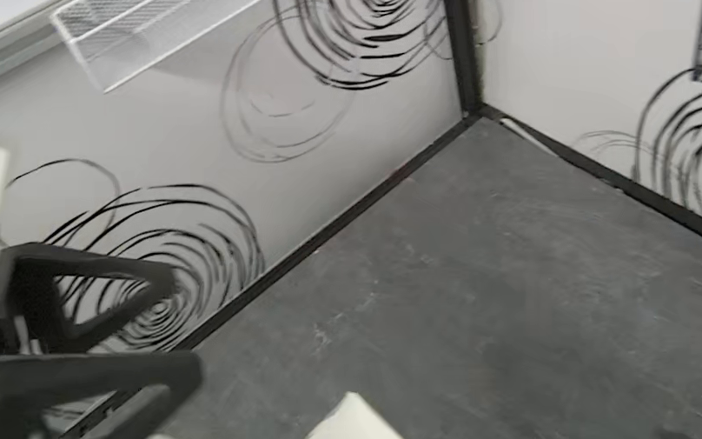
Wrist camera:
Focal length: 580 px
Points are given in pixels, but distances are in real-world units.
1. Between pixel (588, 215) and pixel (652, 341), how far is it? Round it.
About 16 cm
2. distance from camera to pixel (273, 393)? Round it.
About 67 cm
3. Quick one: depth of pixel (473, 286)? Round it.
About 69 cm
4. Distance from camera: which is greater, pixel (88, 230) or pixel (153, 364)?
Pixel (88, 230)
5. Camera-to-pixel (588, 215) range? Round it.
About 71 cm
